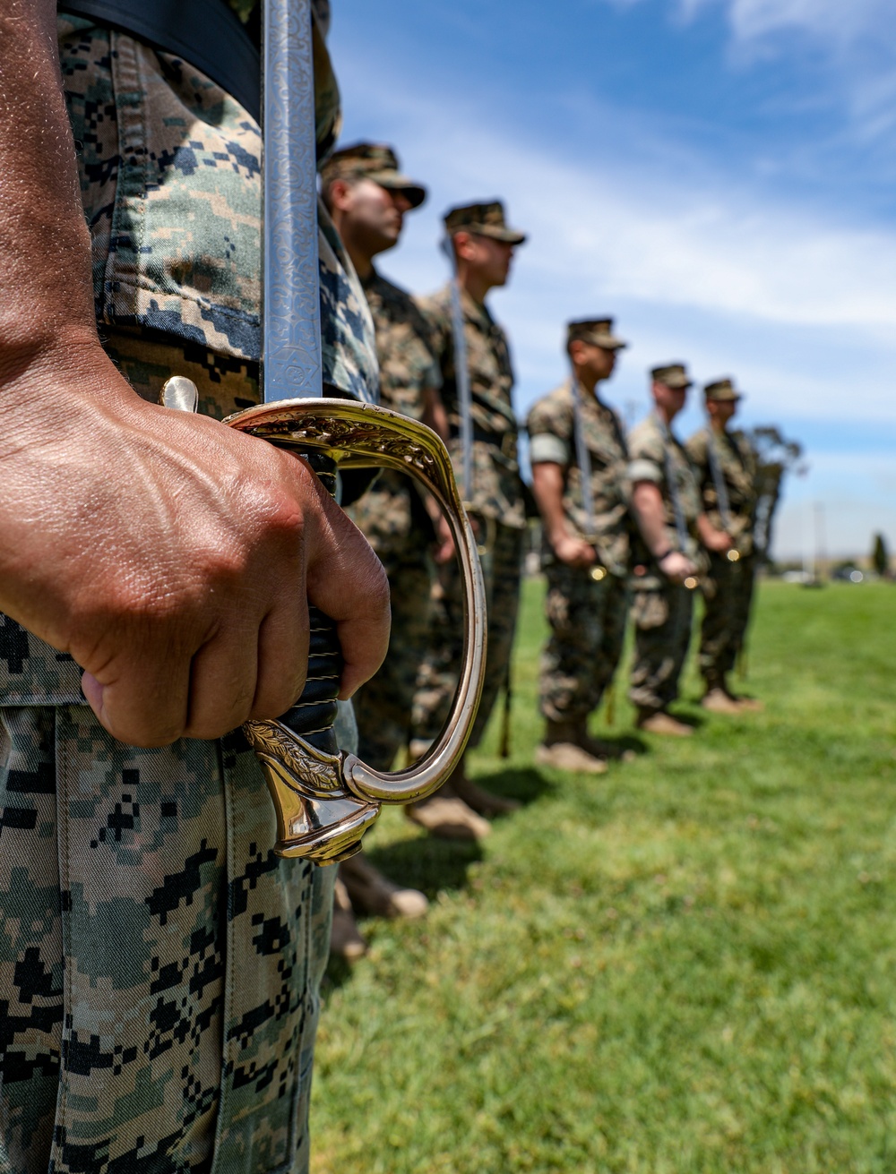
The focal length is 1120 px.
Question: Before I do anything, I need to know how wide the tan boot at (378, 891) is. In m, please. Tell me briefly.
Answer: Approximately 0.09 m.

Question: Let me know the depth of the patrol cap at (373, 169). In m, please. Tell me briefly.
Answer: Roughly 2.60 m.

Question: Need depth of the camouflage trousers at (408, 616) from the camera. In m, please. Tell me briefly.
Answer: About 2.65 m from the camera.

